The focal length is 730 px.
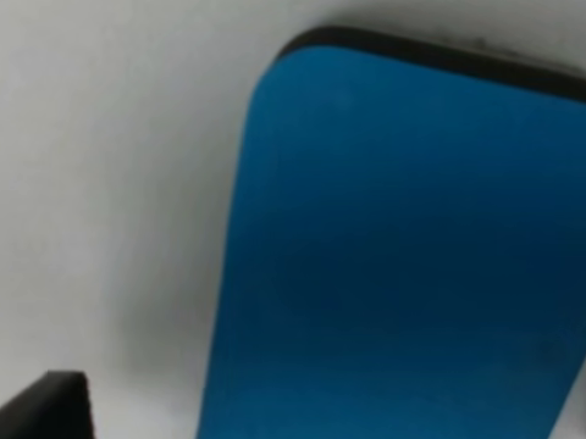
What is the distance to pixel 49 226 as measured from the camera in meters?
0.128

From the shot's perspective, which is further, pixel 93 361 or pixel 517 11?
pixel 93 361

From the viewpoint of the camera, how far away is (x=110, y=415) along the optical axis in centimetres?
14.5

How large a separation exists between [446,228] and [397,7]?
0.033 meters

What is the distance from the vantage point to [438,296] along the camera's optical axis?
10.8 centimetres

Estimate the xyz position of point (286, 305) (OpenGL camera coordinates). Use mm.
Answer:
(-1, -13, -112)

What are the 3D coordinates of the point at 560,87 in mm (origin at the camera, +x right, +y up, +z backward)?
(36, 18, -98)

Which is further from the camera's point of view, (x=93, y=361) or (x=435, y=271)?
(x=93, y=361)

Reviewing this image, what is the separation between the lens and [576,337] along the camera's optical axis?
0.354 ft

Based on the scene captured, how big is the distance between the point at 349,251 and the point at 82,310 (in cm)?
5.5

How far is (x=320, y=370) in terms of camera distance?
0.116 metres

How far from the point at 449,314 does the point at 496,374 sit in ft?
0.043

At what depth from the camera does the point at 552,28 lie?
0.106m

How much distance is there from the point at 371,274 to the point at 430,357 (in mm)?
17

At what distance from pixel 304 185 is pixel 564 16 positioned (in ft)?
0.146

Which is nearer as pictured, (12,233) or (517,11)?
(517,11)

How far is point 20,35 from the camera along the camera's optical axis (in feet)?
0.373

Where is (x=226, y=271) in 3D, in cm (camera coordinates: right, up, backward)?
(-1.0, -0.8, -11.1)

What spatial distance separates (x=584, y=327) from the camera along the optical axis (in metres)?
0.107

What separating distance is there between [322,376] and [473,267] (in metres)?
0.030

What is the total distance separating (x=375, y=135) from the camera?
0.099 m
